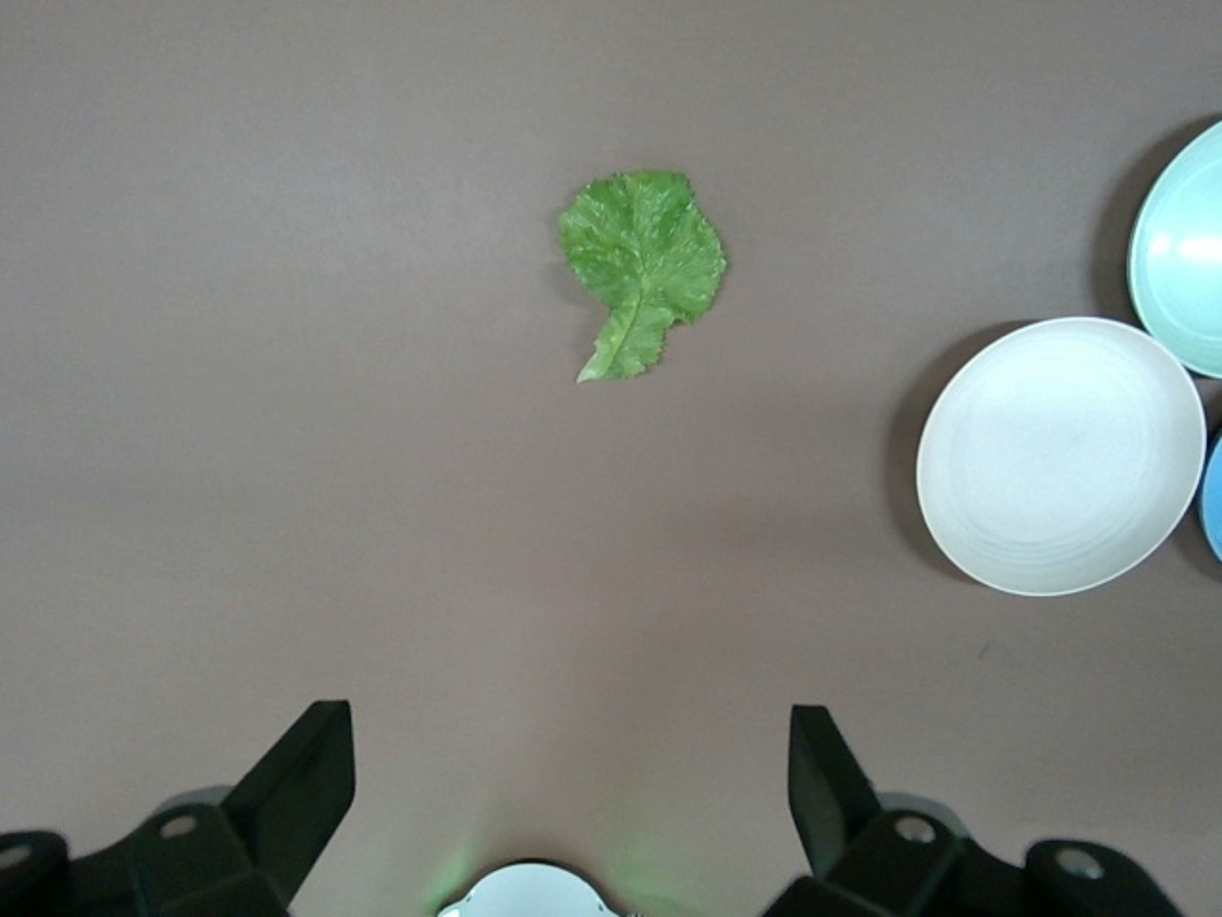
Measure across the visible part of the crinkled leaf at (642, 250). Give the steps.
Actual size ~ 14.1 cm
Endpoints: (632, 172), (657, 357)
Size in pixels = sqrt((657 - 632)**2 + (357 - 172)**2) = 187 px
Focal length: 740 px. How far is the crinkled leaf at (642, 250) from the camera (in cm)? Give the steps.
Distance = focal length * actual size / size in pixels = 740 * 14.1 / 187 = 55.8 cm
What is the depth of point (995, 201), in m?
0.562
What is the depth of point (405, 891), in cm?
71.5
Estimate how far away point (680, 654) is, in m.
0.652
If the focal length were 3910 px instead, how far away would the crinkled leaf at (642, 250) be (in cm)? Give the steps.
Distance = focal length * actual size / size in pixels = 3910 * 14.1 / 187 = 294.8 cm
